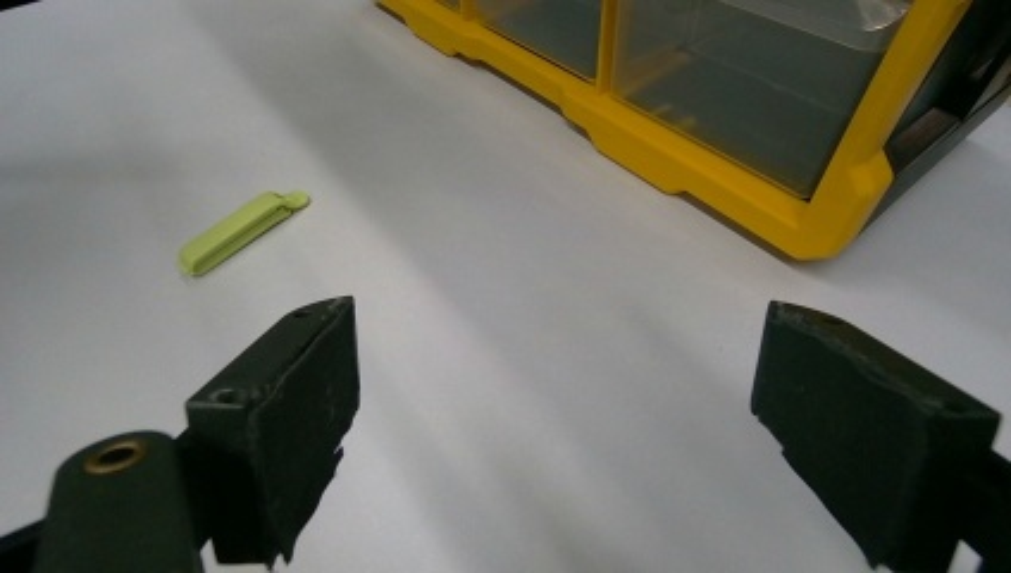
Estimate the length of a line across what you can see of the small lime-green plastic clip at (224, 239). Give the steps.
True span ~ 6.7 cm
Edges: (180, 269), (297, 191)
Span in the image = sqrt((297 - 180)**2 + (269 - 191)**2) = 141 px
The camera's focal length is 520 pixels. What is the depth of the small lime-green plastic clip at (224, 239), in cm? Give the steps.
Depth = focal length * true span / span in the image = 520 * 6.7 / 141 = 24.7 cm
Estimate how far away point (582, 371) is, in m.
0.196
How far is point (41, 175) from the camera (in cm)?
30.1
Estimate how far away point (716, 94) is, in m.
0.218
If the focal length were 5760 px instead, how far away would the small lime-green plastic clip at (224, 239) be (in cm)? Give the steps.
Depth = focal length * true span / span in the image = 5760 * 6.7 / 141 = 273.7 cm
